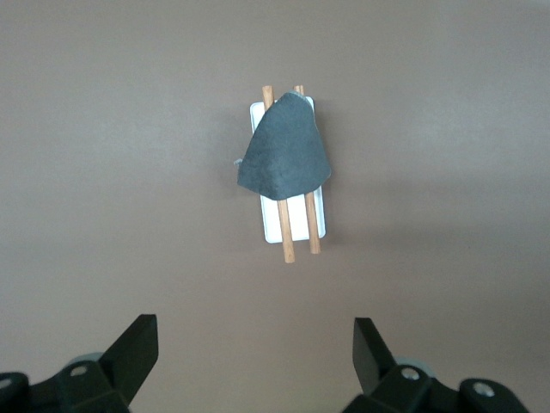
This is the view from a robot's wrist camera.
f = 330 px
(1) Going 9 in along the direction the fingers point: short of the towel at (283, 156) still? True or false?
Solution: true
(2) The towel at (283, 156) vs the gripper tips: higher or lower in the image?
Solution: higher
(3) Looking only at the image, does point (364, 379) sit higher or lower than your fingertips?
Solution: lower
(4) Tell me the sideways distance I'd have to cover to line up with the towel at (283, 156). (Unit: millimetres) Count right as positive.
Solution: 17
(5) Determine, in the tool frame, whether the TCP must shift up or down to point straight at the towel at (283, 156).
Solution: up
